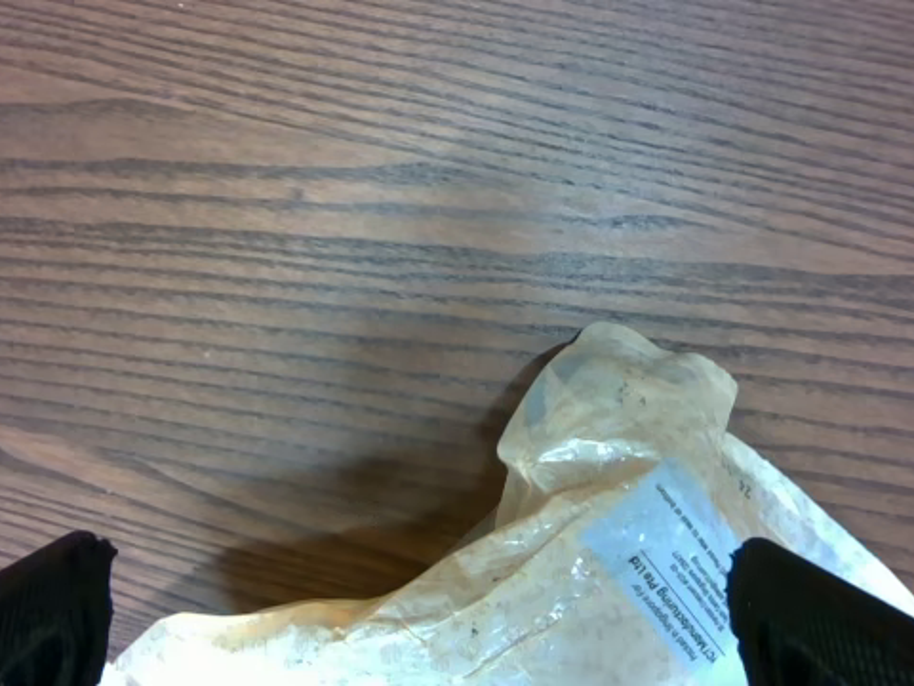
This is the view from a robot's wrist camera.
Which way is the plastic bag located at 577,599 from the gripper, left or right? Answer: Right.
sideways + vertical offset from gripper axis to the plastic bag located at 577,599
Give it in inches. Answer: Right: 1.3 inches / down: 1.7 inches.
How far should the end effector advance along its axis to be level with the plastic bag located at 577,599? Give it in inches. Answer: 1.4 inches.
